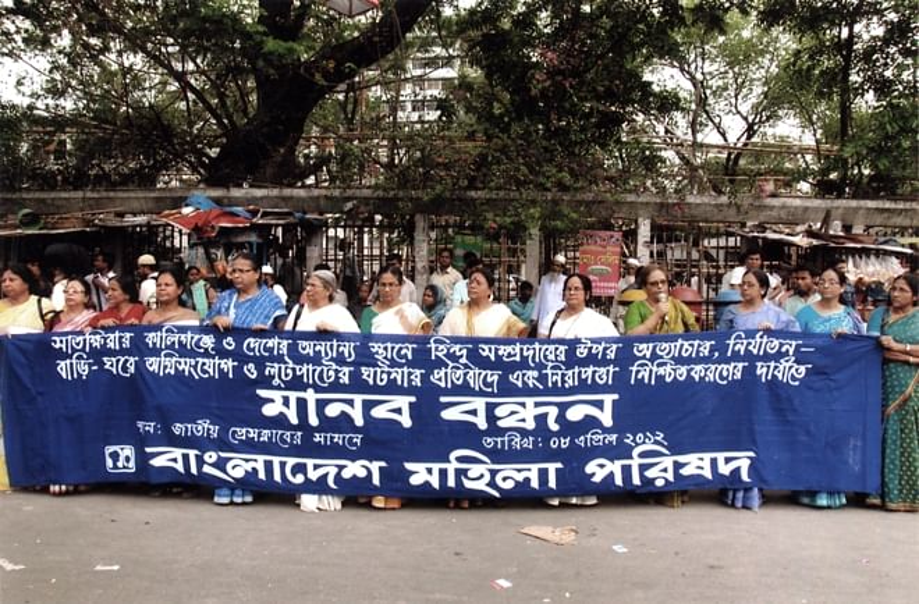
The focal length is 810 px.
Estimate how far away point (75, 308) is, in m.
5.40
